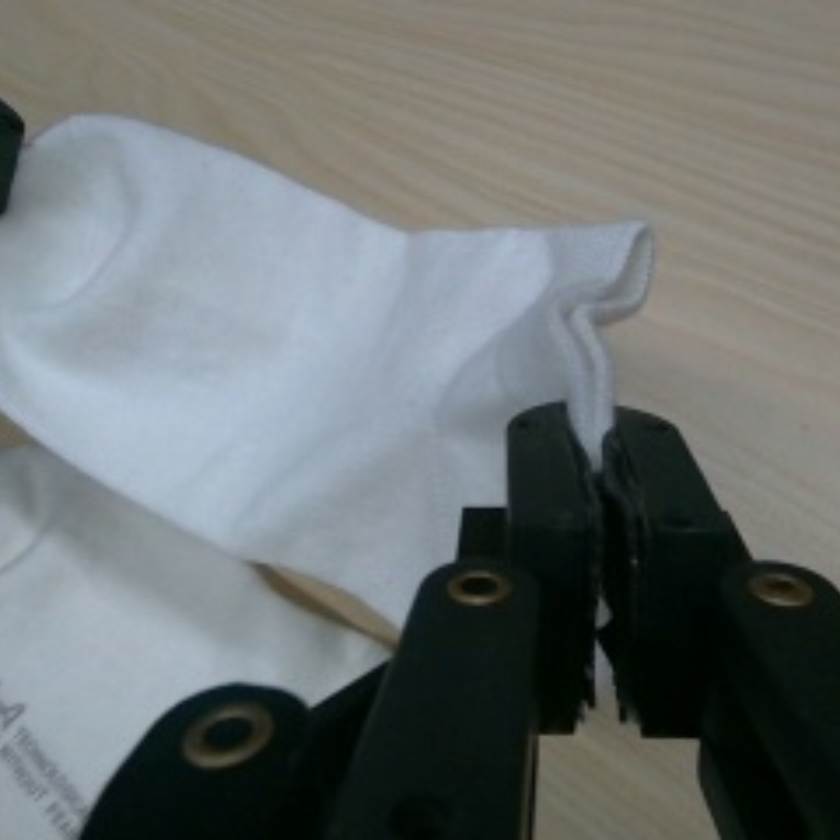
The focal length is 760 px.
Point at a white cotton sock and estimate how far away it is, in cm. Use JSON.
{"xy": [271, 358], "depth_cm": 17.7}
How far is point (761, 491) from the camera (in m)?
0.181
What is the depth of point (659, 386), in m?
0.198
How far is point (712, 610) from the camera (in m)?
0.075
